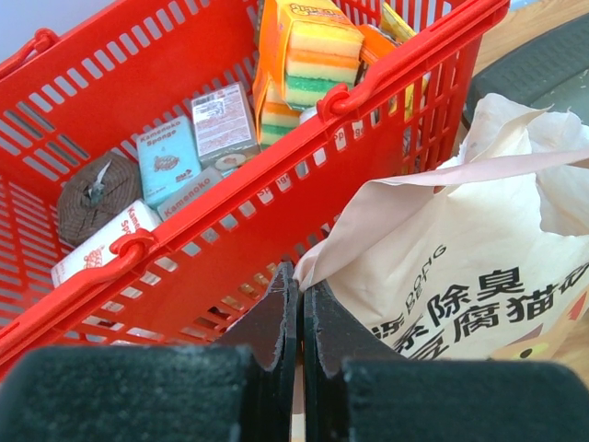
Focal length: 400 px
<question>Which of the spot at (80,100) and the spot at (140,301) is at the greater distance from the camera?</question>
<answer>the spot at (80,100)</answer>
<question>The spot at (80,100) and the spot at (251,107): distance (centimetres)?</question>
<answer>19.6 cm</answer>
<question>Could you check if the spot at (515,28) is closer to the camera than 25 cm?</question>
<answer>no</answer>
